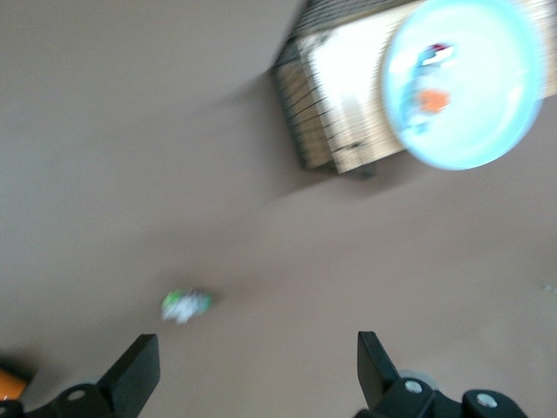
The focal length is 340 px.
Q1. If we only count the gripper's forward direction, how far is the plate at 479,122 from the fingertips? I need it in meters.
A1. 0.259 m

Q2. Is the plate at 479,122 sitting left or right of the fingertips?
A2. Right

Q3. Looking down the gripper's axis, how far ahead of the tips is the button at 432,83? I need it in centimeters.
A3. 23.9 cm

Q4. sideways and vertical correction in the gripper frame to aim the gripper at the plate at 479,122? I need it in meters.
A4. 0.251 m right and 0.151 m up

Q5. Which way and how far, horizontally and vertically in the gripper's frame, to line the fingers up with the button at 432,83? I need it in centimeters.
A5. 18.5 cm right and 19.1 cm up

